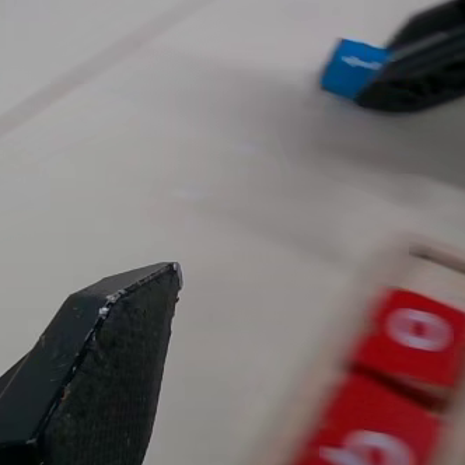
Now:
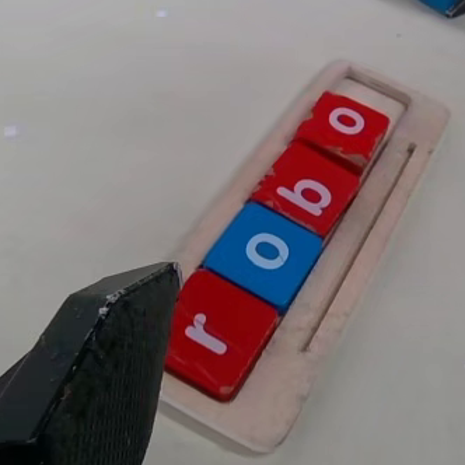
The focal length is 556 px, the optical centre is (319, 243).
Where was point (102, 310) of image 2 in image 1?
on the gripper
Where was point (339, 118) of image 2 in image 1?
[409, 326]
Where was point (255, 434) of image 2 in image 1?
out of view
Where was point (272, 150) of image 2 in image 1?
[321, 381]
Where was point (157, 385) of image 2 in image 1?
on the gripper
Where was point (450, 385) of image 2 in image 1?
out of view
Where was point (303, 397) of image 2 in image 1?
out of view
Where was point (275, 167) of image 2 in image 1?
[324, 418]
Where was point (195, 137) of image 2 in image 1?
[220, 369]
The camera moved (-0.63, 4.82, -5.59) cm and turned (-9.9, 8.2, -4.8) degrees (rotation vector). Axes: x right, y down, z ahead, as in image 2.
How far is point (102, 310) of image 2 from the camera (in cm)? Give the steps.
Match in image 1: it moves with the camera, so can't triangulate
Estimated depth ≈ 7.0 cm
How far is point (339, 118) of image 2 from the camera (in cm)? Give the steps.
Match in image 1: (409, 326)
Lens distortion: small
With the camera's turn undone = (409, 326) rotated by (9.9, -8.2, 4.8) degrees = (325, 233)
Disparity in y = 233 − 118 = 115 px
Pixels from centre = 233 − 243 = -10 px
Depth = (focal length × move down − pixels from centre × move ahead) / disparity = (556 × 4.82 − (-10) × (-5.59)) / 115 = (2679.92 − 55.9) / 115 = 2624.02 / 115 = 22.8 cm
